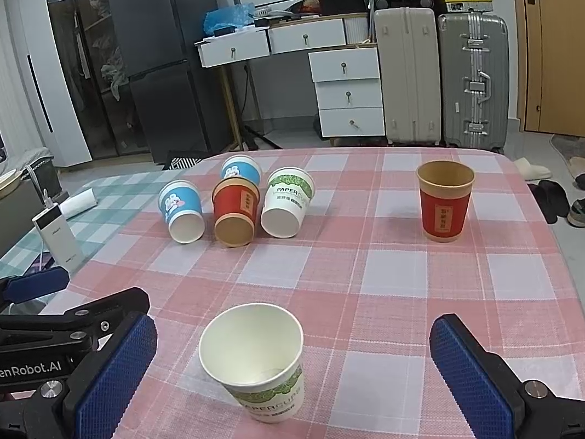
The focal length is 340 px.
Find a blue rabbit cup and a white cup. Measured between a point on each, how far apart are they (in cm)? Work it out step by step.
Blue rabbit cup: pixel (182, 209), depth: about 47.3 cm
White cup: pixel (285, 201), depth: about 44.3 cm
Difference across the image: about 15.2 cm
Depth difference = 47.3 - 44.3 = 3.0 cm
Straight-line distance = sqrt(difference across the image^2 + depth difference^2) = sqrt(15.2^2 + 3.0^2) = 15.5 cm
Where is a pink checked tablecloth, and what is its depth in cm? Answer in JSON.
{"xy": [386, 294], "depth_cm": 34.6}
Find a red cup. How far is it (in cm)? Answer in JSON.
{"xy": [444, 199], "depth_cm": 35.9}
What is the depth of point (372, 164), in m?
0.62
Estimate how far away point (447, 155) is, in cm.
60.4
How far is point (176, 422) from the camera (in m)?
0.25
